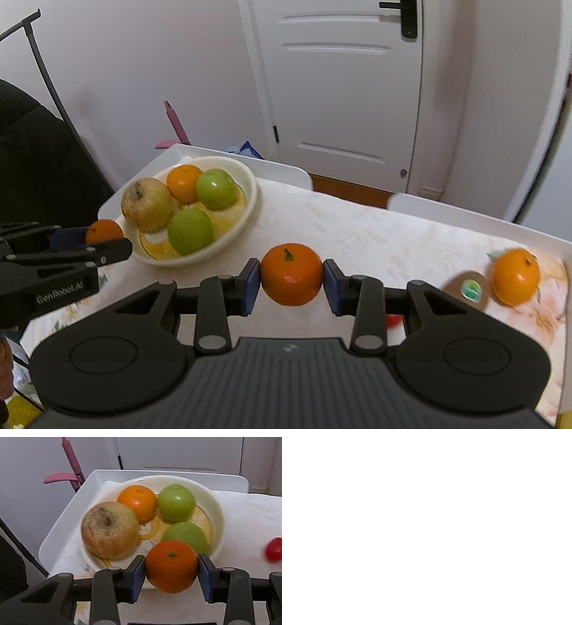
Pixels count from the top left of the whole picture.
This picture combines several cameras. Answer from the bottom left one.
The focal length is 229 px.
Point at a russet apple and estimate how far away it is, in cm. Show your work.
Pixel: (109, 530)
Endpoints: (97, 504), (123, 558)
Size in the image = √((123 - 97)² + (558 - 504)²) = 60 px
Actual size ≈ 7.3 cm
Distance = focal length × actual size / size in the image = 229 × 7.3 / 60 = 27.9 cm
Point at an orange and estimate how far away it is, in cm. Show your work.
Pixel: (137, 502)
Endpoints: (126, 487), (155, 516)
Size in the image = √((155 - 126)² + (516 - 487)²) = 41 px
Actual size ≈ 5.8 cm
Distance = focal length × actual size / size in the image = 229 × 5.8 / 41 = 32.4 cm
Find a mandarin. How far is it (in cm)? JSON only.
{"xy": [171, 566], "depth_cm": 13.1}
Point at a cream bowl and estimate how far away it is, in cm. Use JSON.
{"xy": [216, 507], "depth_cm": 31.8}
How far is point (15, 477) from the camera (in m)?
0.68
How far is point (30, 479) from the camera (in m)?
0.77
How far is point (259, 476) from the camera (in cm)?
134.0
